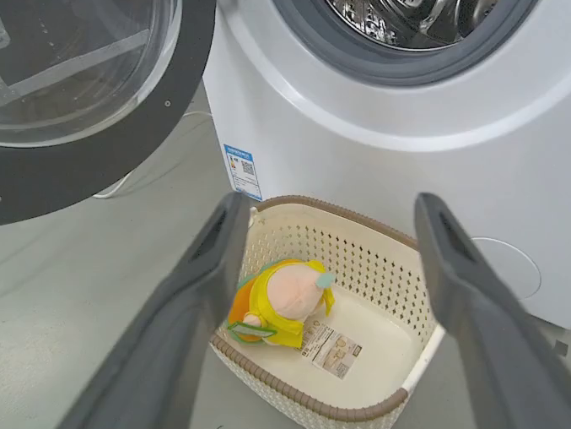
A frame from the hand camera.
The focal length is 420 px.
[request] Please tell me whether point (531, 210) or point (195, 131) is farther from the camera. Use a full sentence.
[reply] Given point (531, 210) and point (195, 131), the farther one from the lens is point (195, 131).
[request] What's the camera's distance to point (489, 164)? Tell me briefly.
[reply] The z-distance from the camera to point (489, 164) is 0.448 metres.
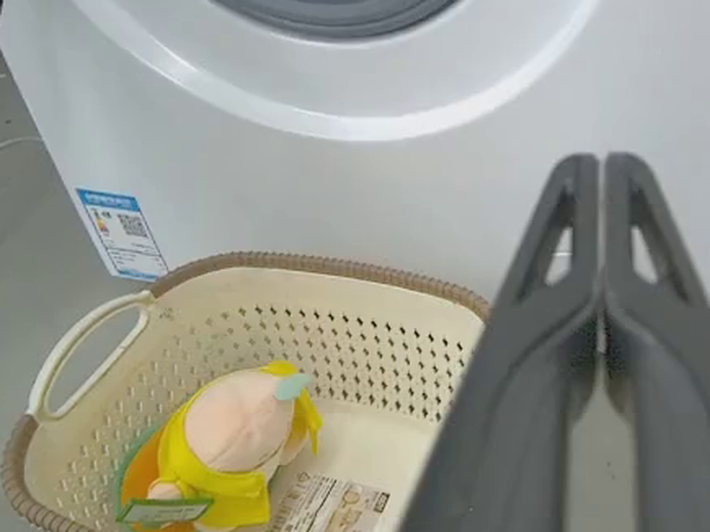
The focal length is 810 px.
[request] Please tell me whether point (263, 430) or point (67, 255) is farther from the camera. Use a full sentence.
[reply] Given point (263, 430) and point (67, 255), the farther one from the lens is point (67, 255).
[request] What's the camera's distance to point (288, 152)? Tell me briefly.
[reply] The z-distance from the camera to point (288, 152) is 0.682 metres.
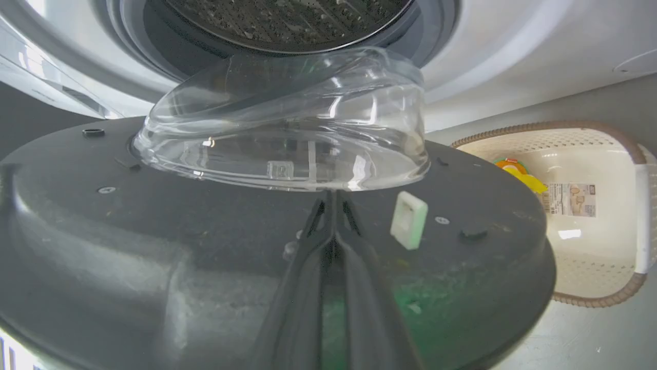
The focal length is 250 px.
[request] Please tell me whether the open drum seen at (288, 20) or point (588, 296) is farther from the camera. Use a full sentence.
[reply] Given the open drum seen at (288, 20) and point (588, 296), the farther one from the lens is the open drum seen at (288, 20).
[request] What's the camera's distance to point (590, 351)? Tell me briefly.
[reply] The z-distance from the camera to point (590, 351) is 0.397 metres.
